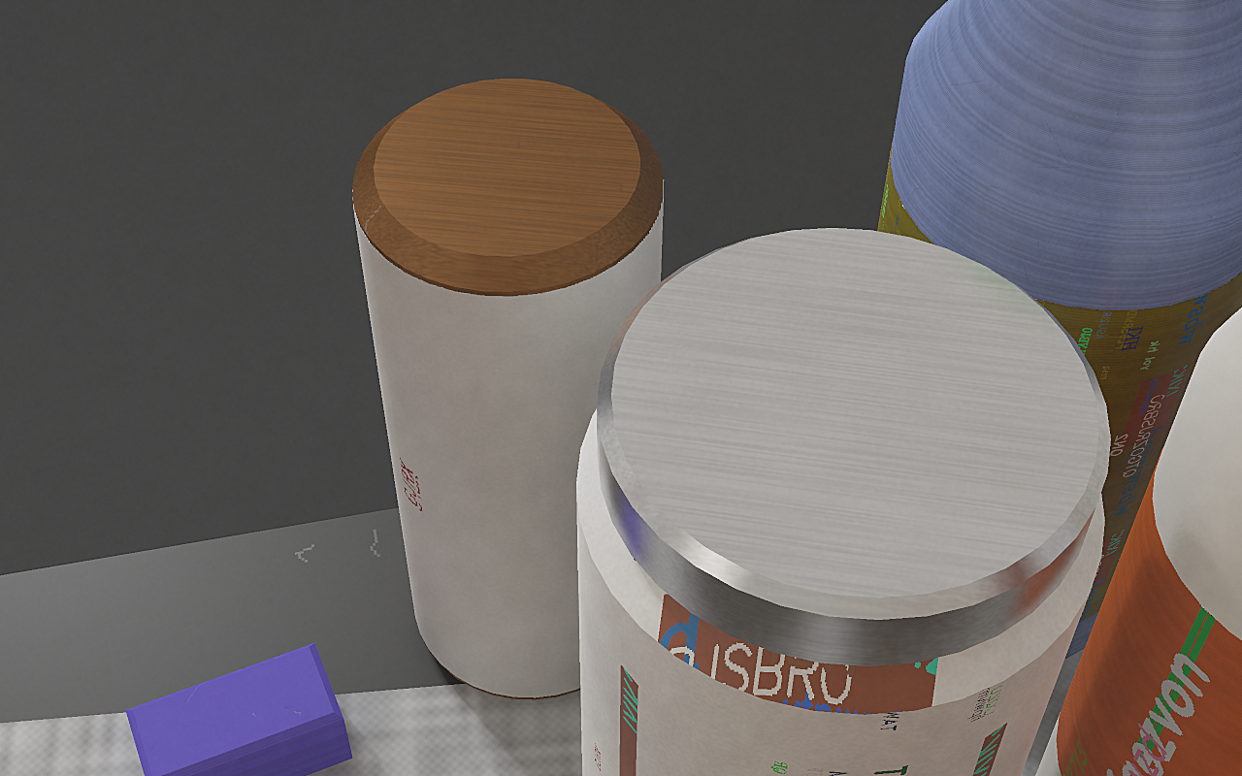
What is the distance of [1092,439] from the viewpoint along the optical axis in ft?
0.76

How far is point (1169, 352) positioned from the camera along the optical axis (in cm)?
30.3

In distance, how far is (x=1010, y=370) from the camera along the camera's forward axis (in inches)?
9.47

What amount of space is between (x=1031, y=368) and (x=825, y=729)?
0.192 feet

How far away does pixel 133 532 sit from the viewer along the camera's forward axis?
1156 millimetres

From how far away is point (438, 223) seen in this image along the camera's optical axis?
27.9cm

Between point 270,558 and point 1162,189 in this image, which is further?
point 270,558

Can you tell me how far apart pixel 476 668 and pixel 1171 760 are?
0.15m

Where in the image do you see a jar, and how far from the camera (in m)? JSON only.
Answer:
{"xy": [833, 515], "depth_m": 0.224}

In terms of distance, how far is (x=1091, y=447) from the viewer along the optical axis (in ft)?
0.76

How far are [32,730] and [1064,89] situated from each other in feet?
0.82

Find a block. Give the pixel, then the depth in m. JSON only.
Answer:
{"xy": [245, 723], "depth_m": 0.348}

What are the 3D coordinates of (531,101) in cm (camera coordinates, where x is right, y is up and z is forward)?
(-1.6, 5.0, 29.9)

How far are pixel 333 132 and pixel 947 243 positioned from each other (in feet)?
3.88

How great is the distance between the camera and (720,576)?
219 millimetres

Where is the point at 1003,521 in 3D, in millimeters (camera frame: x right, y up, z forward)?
(50, -17, 223)

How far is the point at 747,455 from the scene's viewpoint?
0.23m

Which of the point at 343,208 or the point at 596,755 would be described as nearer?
the point at 596,755

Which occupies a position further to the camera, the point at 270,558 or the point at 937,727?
the point at 270,558
